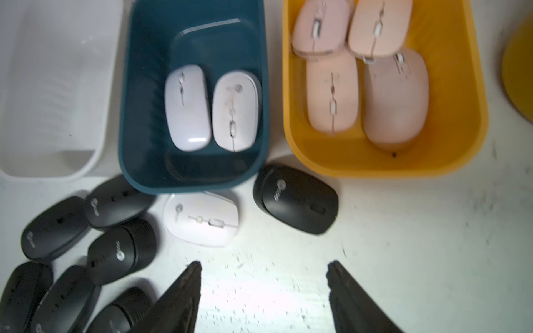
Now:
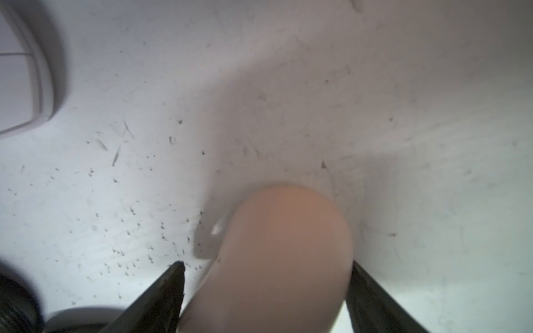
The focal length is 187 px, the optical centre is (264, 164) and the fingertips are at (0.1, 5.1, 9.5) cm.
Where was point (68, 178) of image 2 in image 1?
[222, 266]
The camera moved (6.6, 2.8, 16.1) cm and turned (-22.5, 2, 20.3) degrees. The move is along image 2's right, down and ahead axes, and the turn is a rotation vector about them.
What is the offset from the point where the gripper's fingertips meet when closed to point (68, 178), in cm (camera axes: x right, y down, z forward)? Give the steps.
In image 1: (222, 266)
Lens distortion: small
Without the rotation = (222, 266) rotated by (22.5, -2, -20.3) degrees = (242, 194)
Disparity in x = 242 − 68 = 174 px
Pixels from centre = 242 − 264 = -22 px
Depth = (focal length × move right − pixels from centre × move ahead) ÷ disparity = (187 × 6.6 − (-22) × 16.1) ÷ 174 = (1234.2 − (-354.2)) ÷ 174 = 1588.4 ÷ 174 = 9.1 cm
Right of the camera = (x − centre x) × depth ÷ focal length = (68 − 264) × 9.1 ÷ 187 = -9.5 cm
Down from the camera = (y − centre y) × depth ÷ focal length = (178 − 164) × 9.1 ÷ 187 = 0.7 cm
Offset = (right, down, depth) − fingertips = (-9.5, 0.7, 9.1) − (0.1, 5.1, 9.5) = (-9.6, -4.4, -0.4) cm
Between the fingers? no
